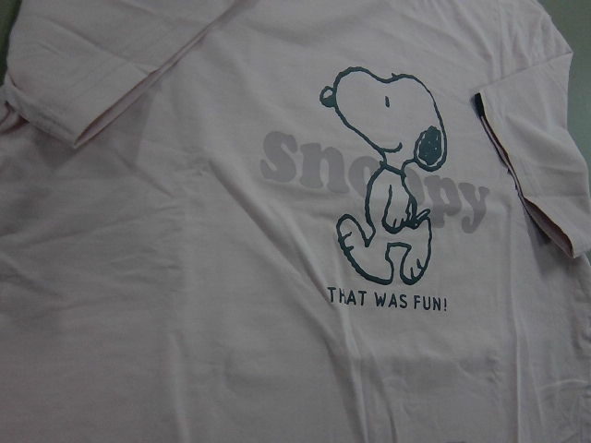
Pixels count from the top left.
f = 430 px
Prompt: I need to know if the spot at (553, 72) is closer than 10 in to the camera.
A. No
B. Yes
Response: A

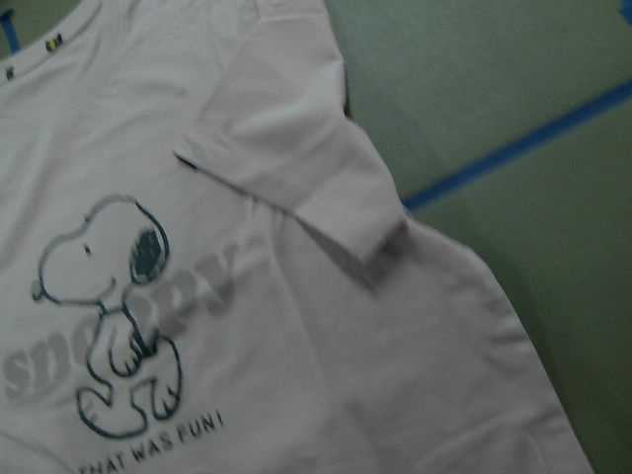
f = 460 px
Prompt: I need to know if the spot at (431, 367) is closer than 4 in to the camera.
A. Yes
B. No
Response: B

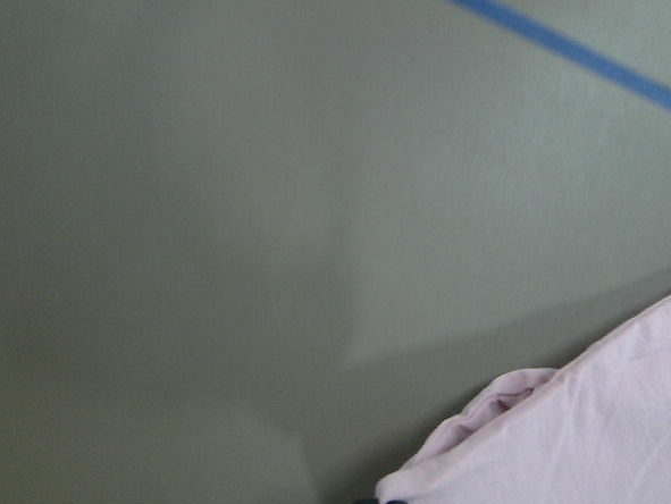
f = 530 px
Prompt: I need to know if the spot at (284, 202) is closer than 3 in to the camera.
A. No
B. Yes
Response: A

